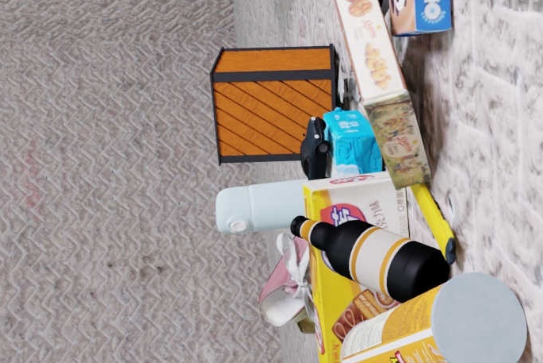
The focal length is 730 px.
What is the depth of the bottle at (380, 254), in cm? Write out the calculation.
Edges: (290, 223), (446, 281)
True size ≈ 16.5 cm
Size in the image = √((446 - 290)² + (281 - 223)²) = 166 px
Depth = focal length · true size / size in the image = 730 · 16.5 / 166 = 72.6 cm
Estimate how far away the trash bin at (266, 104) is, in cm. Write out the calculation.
Edges: (213, 103), (338, 103)
True size ≈ 18.8 cm
Size in the image = 338 - 213 = 125 px
Depth = focal length · true size / size in the image = 730 · 18.8 / 125 = 109.8 cm
